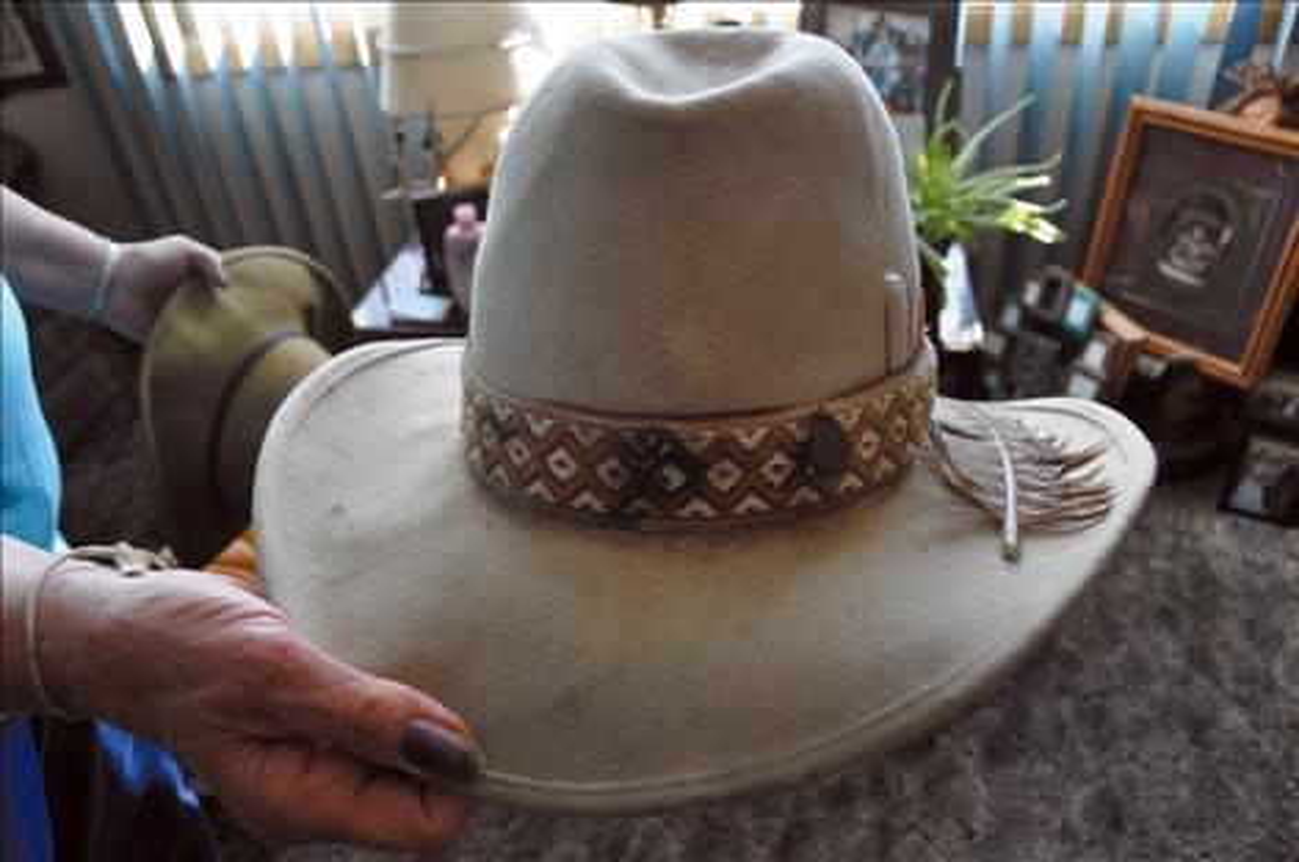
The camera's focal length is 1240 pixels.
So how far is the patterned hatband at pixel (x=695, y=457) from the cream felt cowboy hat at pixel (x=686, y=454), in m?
Straight line: 0.003 metres.
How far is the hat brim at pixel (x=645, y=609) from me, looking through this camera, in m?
Roughly 0.470 metres from the viewpoint.
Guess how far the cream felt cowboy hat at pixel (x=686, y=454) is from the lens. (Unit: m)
Roughly 0.465 metres from the viewpoint.
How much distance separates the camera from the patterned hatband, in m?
Somewhere near 0.465 metres.
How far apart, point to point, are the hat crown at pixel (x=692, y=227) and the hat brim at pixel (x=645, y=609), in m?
They're about 0.143 metres apart.
